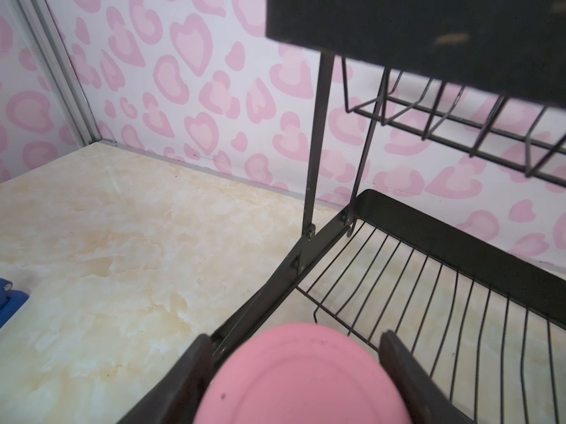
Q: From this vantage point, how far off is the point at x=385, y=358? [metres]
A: That's 0.081 m.
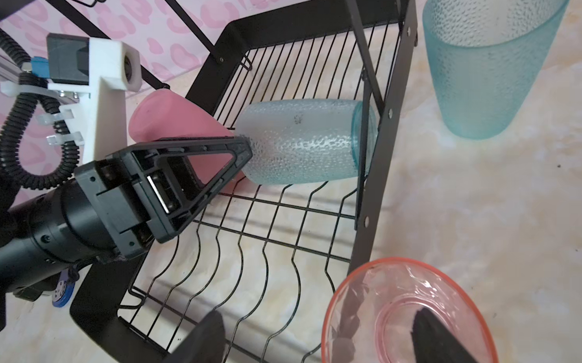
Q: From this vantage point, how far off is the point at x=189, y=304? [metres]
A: That's 0.312 m.
